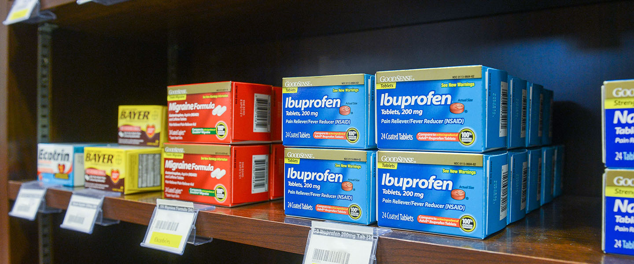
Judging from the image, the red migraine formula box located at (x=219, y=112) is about 8.8 centimeters long.
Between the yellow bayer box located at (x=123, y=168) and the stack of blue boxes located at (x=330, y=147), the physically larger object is the stack of blue boxes.
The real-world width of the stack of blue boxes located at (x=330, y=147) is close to 6.7 centimeters.
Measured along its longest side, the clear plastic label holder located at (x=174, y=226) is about 6.7 centimeters.
